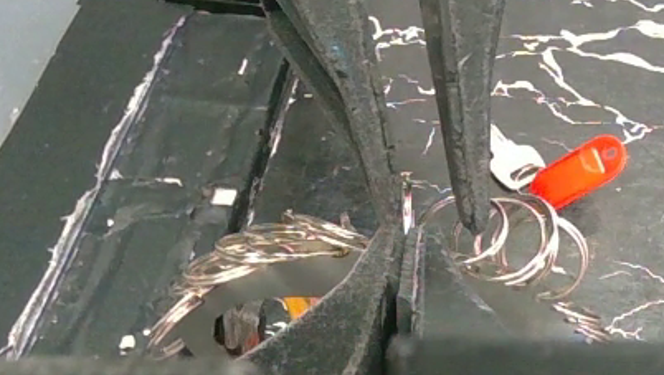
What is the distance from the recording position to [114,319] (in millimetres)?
312

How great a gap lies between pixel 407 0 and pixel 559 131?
11.8 centimetres

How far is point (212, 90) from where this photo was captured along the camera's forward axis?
37.4cm

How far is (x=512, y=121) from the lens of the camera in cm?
34.3

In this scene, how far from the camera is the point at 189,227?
0.331 meters

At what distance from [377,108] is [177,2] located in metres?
0.284

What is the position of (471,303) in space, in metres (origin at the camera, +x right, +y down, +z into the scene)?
(0.019, 0.016, 0.096)

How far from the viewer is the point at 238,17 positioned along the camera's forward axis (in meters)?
0.402

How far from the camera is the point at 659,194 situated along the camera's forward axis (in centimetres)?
31.2

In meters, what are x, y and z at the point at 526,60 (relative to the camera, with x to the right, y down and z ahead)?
(0.102, -0.067, 0.363)

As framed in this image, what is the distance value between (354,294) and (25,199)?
0.281 metres

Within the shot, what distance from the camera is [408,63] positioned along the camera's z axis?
36.9 centimetres

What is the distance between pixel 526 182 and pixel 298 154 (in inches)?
4.24

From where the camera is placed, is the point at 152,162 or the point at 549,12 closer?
the point at 152,162

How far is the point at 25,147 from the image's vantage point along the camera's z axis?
14.29 inches

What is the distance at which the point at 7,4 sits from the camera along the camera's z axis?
42.1 centimetres

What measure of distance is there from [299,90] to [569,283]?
16.5cm

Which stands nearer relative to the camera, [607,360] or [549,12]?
[607,360]

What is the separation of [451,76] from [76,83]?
0.914 ft

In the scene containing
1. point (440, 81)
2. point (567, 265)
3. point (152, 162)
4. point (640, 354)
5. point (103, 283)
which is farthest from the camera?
point (152, 162)

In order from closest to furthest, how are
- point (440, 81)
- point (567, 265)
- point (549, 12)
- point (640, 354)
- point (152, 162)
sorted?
1. point (640, 354)
2. point (440, 81)
3. point (567, 265)
4. point (152, 162)
5. point (549, 12)

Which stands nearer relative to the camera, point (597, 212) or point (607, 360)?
point (607, 360)

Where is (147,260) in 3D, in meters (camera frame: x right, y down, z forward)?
(-0.077, 0.031, 0.325)
